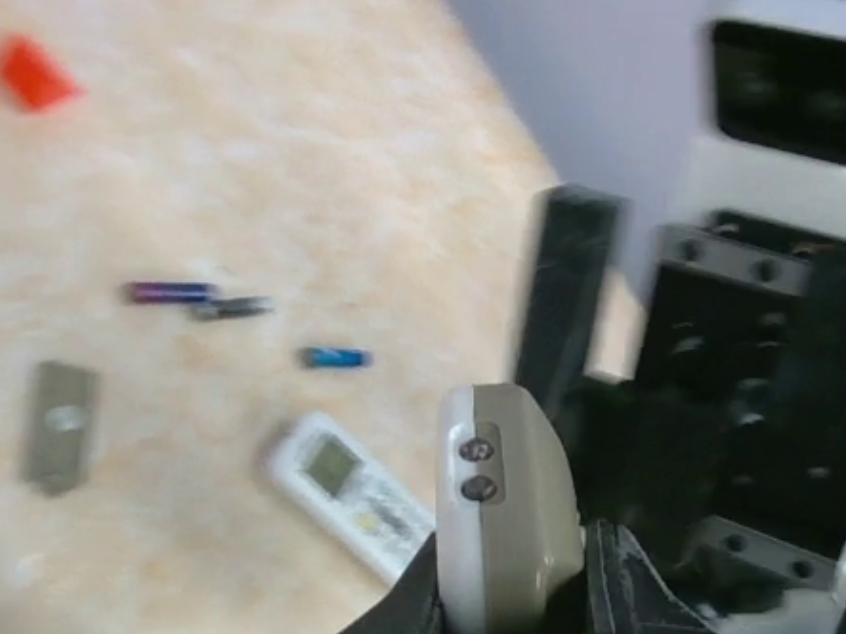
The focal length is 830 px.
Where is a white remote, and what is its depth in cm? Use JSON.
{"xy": [346, 493], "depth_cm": 44.0}
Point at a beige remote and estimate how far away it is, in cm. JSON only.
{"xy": [510, 518], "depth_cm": 11.5}
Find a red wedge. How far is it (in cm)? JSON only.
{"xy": [29, 71], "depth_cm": 38.0}
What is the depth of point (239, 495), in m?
0.416
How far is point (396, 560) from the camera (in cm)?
45.2
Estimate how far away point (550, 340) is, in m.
0.209
